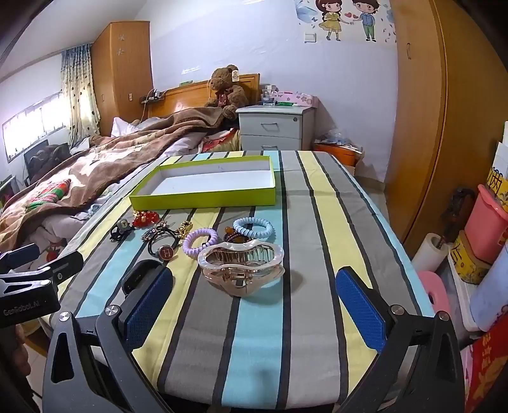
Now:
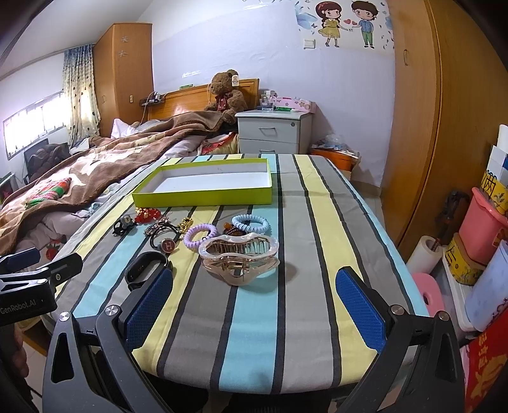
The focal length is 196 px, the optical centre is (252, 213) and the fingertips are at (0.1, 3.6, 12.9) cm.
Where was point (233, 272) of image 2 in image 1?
[235, 283]
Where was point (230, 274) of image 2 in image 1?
[231, 284]
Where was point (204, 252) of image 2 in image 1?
[203, 262]
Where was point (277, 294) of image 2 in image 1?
[282, 306]
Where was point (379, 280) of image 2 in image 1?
[388, 286]
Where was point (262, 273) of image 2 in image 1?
[266, 283]
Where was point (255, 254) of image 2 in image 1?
[258, 262]
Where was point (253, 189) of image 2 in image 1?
[256, 190]
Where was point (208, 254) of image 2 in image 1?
[208, 264]
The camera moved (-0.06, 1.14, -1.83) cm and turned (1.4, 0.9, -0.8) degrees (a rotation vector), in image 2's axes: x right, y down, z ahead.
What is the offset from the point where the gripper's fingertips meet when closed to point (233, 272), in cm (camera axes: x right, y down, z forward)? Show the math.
Match in image 1: (235, 283)
Lens distortion: too large to triangulate
Depth ~ 20.6 cm
Right of the camera ~ -2.1 cm
Down from the camera ~ 6.4 cm
Offset = (right, down, depth) - fingertips = (-2.1, 6.4, 20.6) - (0.1, 3.6, 12.9) = (-2.2, 2.8, 7.7) cm
If I closed now, would that point be between the fingertips? no
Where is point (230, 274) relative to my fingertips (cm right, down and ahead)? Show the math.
Match in image 1: (231, 284)
Lens distortion: too large to triangulate
Depth ~ 20.8 cm
Right of the camera ~ -2.5 cm
Down from the camera ~ 6.7 cm
Offset = (right, down, depth) - fingertips = (-2.5, 6.7, 20.8) - (0.1, 3.6, 12.9) = (-2.6, 3.1, 7.9) cm
If I closed now, would that point be between the fingertips? no
